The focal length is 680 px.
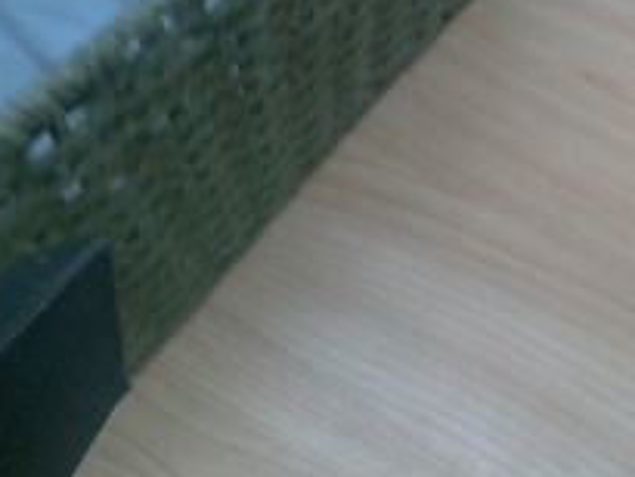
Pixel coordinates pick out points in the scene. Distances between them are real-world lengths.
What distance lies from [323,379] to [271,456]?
2.9 centimetres

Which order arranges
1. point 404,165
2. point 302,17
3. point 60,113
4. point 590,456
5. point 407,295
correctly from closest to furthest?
point 60,113
point 302,17
point 590,456
point 407,295
point 404,165

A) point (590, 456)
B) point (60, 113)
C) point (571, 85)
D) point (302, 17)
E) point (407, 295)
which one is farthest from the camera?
point (571, 85)

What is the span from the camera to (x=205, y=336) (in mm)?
228

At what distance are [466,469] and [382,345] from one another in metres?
0.05

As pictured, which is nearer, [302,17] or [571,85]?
[302,17]

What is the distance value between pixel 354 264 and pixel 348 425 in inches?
2.24

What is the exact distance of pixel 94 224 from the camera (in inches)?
6.16

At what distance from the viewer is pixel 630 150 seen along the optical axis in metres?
0.27

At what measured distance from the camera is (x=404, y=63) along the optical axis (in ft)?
0.91

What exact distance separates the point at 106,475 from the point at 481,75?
0.692 ft

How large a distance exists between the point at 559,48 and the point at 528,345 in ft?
0.49

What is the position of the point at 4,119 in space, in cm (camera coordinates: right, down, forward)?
(-5.4, -2.1, 12.0)

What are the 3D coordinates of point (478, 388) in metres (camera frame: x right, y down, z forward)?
(0.053, 0.049, 0.218)

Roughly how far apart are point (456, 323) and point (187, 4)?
14.0 centimetres

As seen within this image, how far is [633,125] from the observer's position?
0.899ft

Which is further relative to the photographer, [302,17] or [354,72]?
[354,72]

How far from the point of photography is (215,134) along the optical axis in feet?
0.59

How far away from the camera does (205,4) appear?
14.6cm

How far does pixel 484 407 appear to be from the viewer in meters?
0.21

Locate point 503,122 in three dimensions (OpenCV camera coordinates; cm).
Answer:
(7.8, -4.9, 27.5)

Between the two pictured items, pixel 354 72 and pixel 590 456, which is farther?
pixel 354 72

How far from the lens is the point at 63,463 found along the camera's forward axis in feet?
0.26
